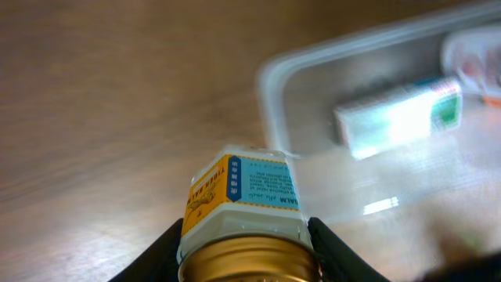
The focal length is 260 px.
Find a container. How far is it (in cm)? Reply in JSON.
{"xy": [244, 223], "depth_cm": 6.7}
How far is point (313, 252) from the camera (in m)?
0.070
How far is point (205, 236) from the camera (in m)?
0.067
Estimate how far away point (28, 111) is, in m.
0.240
